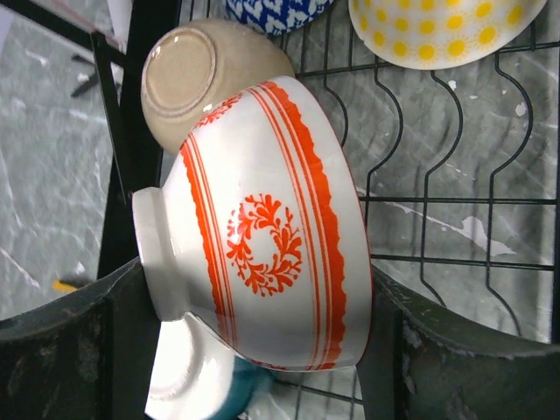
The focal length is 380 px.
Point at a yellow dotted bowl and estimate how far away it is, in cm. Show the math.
Position in the image: (426, 34)
Opposite edges: (358, 35), (517, 35)
Apparent size = 517 − 358 = 159 px
Actual size ≈ 9.2 cm
Depth = focal length × actual size / apparent size = 380 × 9.2 / 159 = 22.0 cm
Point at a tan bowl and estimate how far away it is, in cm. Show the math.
Position in the image: (212, 57)
Opposite edges: (143, 111), (260, 35)
Apparent size = √((260 − 143)² + (111 − 35)²) = 140 px
Actual size ≈ 9.2 cm
Depth = focal length × actual size / apparent size = 380 × 9.2 / 140 = 25.0 cm
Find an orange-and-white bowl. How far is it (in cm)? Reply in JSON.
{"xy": [253, 248], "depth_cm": 10.0}
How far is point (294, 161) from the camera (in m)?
0.10
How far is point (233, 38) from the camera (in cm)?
23.6
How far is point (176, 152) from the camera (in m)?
0.25
